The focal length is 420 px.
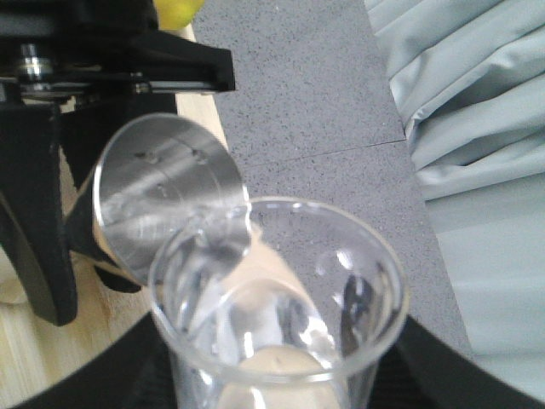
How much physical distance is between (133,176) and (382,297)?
0.242 feet

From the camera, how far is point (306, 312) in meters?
0.127

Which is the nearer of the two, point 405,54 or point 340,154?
point 340,154

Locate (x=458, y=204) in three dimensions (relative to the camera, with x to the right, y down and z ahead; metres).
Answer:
(0.242, 0.012, 0.554)

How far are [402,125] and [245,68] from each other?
0.898ft

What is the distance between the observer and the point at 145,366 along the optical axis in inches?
2.86

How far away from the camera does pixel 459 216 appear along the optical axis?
559 mm

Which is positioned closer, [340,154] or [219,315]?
[219,315]

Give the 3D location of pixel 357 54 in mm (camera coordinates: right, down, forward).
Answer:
(101, -175, 518)

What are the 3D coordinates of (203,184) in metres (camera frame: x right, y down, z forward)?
(-0.022, -0.003, 0.126)

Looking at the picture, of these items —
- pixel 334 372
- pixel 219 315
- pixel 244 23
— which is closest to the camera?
pixel 334 372

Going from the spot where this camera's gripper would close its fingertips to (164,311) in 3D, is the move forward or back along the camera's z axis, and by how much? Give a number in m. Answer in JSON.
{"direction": "back", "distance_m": 0.024}

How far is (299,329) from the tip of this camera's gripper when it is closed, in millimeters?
13

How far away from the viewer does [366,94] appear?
51.2cm

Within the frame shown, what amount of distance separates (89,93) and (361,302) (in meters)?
0.116

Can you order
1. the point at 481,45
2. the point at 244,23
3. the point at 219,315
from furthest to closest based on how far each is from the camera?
the point at 481,45 > the point at 244,23 > the point at 219,315

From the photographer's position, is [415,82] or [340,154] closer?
[340,154]

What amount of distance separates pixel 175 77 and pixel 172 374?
132 mm

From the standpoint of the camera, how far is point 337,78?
472mm

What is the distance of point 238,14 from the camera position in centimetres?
37.7

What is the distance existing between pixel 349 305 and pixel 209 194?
54 millimetres

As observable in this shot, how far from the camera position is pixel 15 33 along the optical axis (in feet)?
0.335

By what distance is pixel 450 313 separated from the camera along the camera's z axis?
0.530 metres

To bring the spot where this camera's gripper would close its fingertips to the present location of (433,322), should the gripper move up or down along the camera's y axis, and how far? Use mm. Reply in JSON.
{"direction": "down", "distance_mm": 118}

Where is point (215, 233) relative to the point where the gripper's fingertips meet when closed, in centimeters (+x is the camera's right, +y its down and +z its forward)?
(-1.7, -2.1, -0.2)

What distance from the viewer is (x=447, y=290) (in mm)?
540

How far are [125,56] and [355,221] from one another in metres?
0.108
